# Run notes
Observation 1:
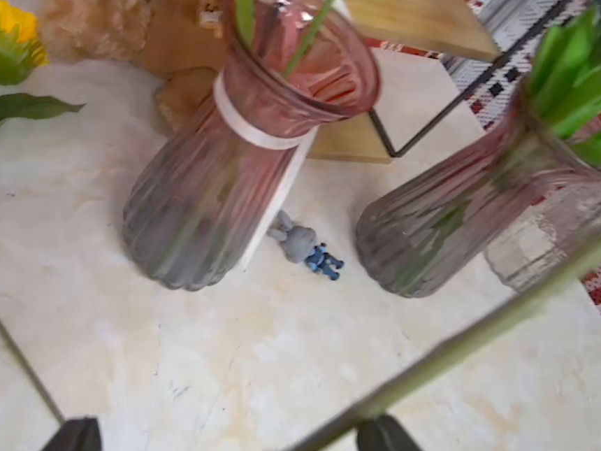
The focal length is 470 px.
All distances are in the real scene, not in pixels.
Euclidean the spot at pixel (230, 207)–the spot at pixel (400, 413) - 25.1 centimetres
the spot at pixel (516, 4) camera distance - 81.2 centimetres
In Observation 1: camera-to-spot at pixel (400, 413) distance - 44.7 centimetres
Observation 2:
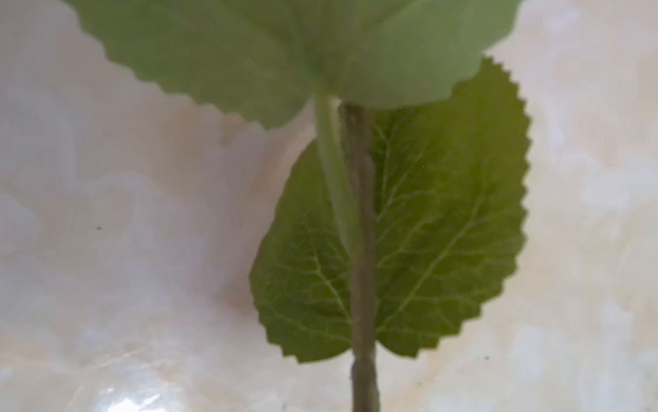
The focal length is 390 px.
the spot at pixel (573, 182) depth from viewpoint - 14.0 centimetres
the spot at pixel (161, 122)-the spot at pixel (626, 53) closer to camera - The spot at pixel (161, 122)
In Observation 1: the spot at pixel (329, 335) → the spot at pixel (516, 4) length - 65.5 centimetres
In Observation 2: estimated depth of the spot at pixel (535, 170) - 13.7 centimetres
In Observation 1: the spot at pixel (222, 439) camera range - 34.7 centimetres
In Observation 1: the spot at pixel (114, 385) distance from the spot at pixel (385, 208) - 29.5 centimetres
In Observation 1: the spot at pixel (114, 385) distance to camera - 32.0 centimetres
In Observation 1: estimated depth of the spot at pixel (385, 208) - 48.9 centimetres
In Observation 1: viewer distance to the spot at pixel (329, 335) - 44.5 centimetres
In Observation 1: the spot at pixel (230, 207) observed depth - 30.5 centimetres
